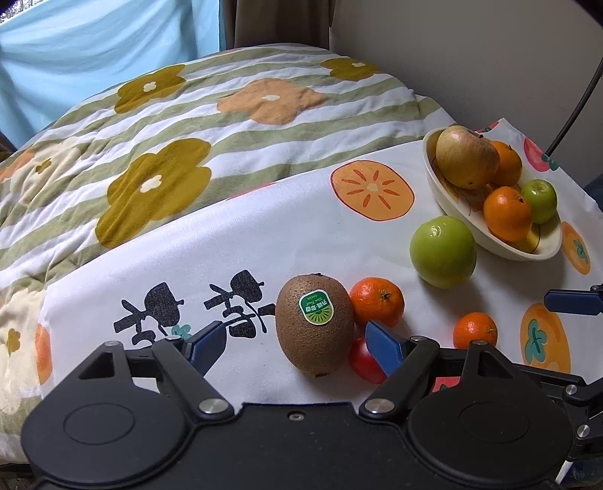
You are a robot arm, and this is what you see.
> Need depth of pixel <215, 424> from the camera.
Around 5.6 cm
> how far is it the printed cloth near <301, 234> to the kiwi near <314, 323>
Around 9.5 cm
> Please compare the bowl near <490, 245> and pixel <495, 124> and say which is nearer to the camera.
The bowl near <490, 245>
> What's the camera depth reading for the printed cloth near <301, 234>?
Around 23.2 cm
